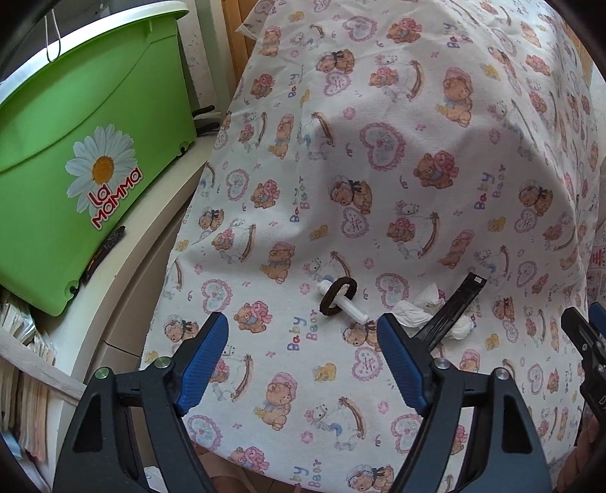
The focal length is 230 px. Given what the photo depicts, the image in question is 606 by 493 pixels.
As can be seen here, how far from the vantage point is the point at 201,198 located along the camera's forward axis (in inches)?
10.27

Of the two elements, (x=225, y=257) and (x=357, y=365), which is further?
(x=225, y=257)

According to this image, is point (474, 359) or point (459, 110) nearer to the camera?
point (459, 110)

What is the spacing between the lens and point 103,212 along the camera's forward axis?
0.22 metres

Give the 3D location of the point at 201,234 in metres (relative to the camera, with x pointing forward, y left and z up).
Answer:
(0.242, 0.111, 0.020)

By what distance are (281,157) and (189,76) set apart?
32.9 centimetres

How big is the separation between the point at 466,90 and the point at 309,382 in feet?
0.82

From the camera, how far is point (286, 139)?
0.668 ft

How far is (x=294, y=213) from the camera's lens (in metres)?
0.20

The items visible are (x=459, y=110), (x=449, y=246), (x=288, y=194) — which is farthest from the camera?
(x=288, y=194)

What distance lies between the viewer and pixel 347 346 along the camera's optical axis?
17.8 centimetres

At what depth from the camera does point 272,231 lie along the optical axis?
0.651 ft

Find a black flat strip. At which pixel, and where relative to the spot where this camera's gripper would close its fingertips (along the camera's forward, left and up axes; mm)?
(452,307), offset (36, -131, -12)

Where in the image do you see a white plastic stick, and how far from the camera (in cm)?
(342, 302), 18.7 cm

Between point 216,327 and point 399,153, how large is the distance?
15.7 centimetres

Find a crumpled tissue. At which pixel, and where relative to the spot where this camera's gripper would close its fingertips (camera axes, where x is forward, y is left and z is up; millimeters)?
[420, 307], offset (52, -106, -13)

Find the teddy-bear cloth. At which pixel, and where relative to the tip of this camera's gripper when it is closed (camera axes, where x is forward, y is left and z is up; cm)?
[416, 124], offset (-0.1, -8.1, 12.4)

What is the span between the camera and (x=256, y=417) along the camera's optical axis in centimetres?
14.8

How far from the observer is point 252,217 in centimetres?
21.3

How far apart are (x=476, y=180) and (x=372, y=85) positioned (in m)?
0.10

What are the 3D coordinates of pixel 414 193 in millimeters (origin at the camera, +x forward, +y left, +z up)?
(155, -85, 44)
